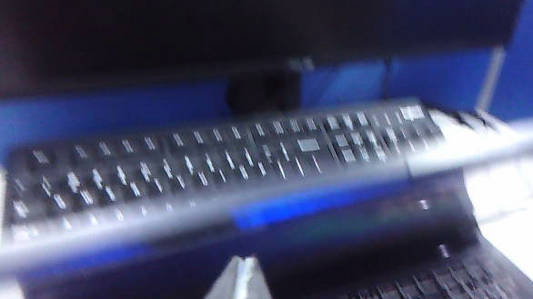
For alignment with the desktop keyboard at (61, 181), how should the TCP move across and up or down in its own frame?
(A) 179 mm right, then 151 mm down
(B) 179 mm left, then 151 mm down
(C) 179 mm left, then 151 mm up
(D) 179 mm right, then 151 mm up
B
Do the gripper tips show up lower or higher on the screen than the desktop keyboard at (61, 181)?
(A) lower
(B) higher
A
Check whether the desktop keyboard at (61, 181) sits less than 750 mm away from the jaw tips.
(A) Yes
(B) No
A
